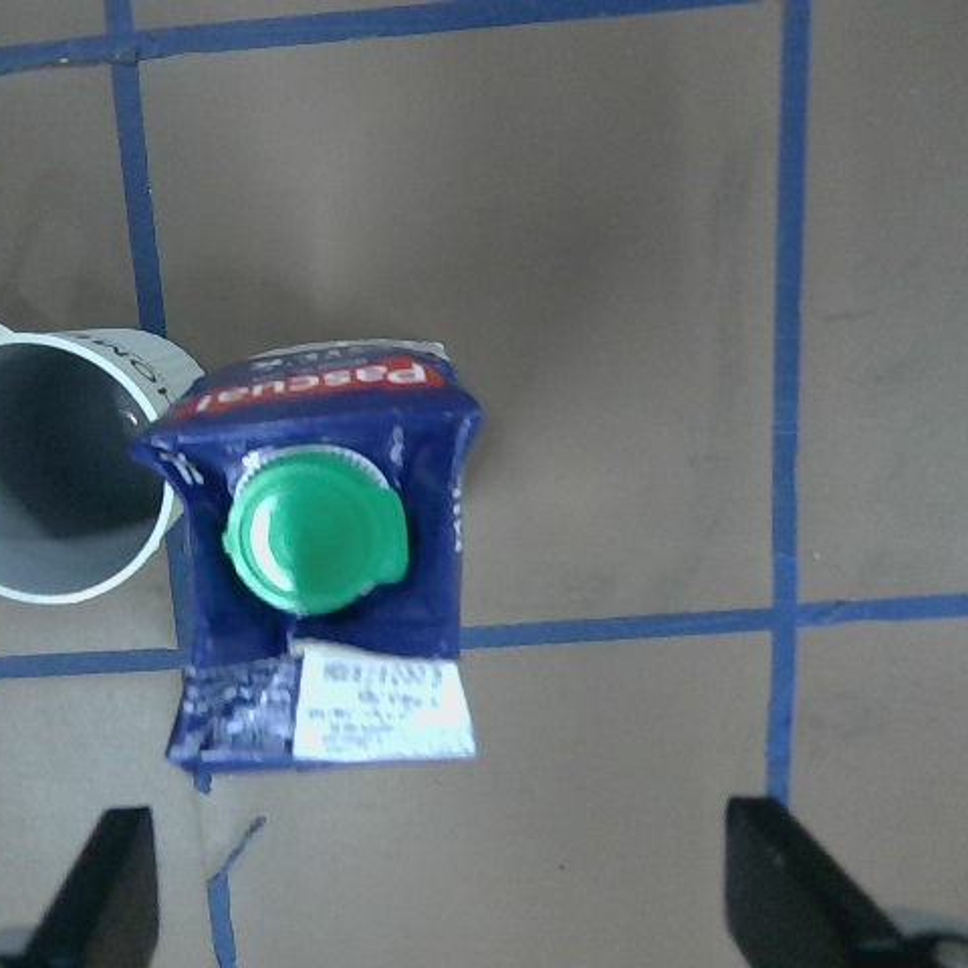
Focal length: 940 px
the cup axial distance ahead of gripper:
19 centimeters
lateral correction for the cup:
Left 14 centimeters
